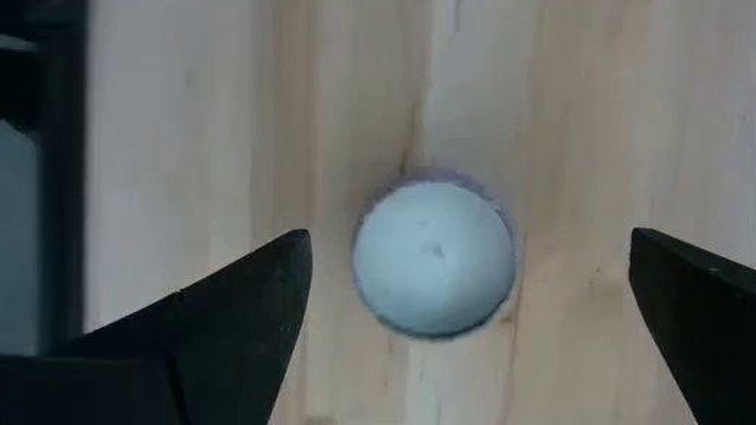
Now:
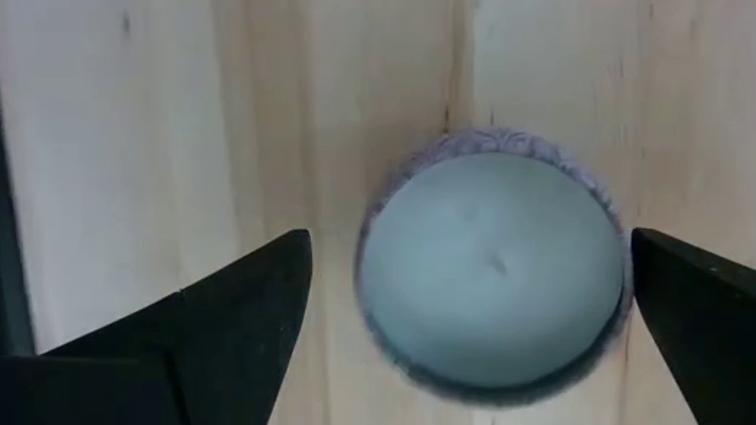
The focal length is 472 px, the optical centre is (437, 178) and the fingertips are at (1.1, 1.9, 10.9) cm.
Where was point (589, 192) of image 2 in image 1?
[496, 212]
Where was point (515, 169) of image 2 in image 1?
[451, 194]
